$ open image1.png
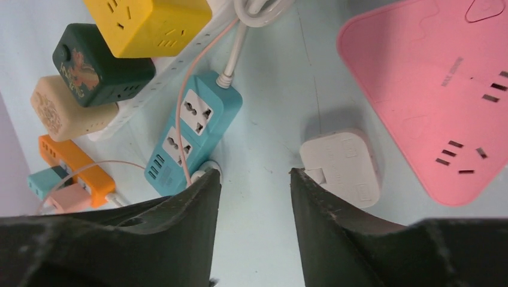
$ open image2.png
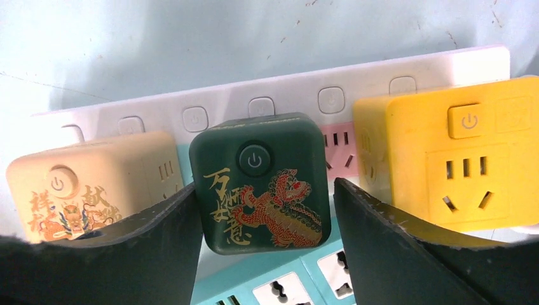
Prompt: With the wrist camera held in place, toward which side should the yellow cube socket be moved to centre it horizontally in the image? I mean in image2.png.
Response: left

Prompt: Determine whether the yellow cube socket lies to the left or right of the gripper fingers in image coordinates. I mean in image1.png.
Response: left

